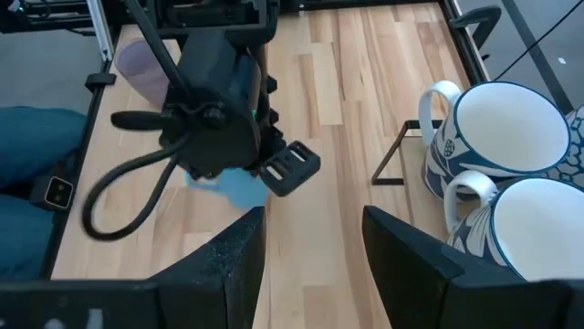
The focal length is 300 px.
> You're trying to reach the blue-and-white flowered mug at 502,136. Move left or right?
right
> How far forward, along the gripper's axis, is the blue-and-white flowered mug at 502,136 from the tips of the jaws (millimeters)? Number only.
128
